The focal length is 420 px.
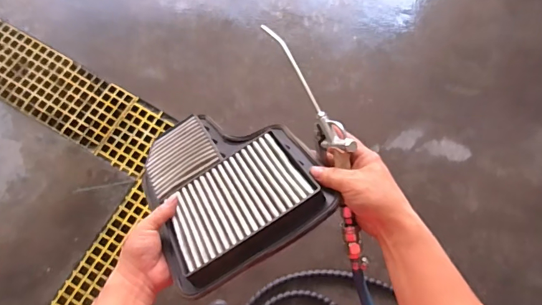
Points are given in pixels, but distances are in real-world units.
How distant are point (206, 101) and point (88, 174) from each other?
53.3 cm

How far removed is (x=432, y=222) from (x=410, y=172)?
207 millimetres

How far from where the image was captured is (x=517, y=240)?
1.645m

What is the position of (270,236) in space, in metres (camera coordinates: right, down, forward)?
(-0.001, 0.100, 0.499)

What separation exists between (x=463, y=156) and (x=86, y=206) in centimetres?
145.7

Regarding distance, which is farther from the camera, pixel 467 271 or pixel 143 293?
pixel 467 271

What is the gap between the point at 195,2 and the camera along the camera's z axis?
1.878 meters

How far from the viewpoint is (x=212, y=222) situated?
1.729ft

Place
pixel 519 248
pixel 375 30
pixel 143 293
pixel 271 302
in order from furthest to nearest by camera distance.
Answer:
pixel 375 30, pixel 519 248, pixel 271 302, pixel 143 293

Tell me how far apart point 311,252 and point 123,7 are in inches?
52.69

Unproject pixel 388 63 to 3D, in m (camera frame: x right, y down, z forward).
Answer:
(0.501, -0.380, 1.823)

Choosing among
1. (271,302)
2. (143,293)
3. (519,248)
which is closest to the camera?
(143,293)

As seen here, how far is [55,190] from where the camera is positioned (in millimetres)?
1542

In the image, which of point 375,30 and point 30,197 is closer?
point 30,197

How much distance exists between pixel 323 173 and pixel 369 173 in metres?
0.055

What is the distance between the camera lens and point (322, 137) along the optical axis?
0.539 m

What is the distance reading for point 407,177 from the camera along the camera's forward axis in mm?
1652

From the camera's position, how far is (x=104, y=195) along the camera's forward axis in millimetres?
1523

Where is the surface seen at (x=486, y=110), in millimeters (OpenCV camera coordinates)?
(872, -169, 1736)

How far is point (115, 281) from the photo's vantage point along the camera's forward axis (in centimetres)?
49.7

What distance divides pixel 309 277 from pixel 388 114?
2.426ft

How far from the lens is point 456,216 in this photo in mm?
1639

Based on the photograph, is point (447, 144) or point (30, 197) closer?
point (30, 197)
